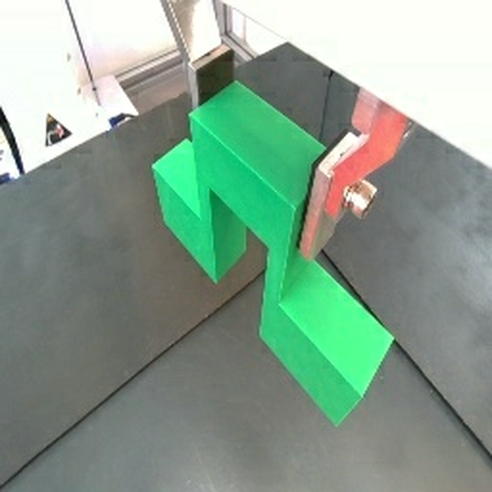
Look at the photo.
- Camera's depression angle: 54 deg
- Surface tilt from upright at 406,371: 90 deg
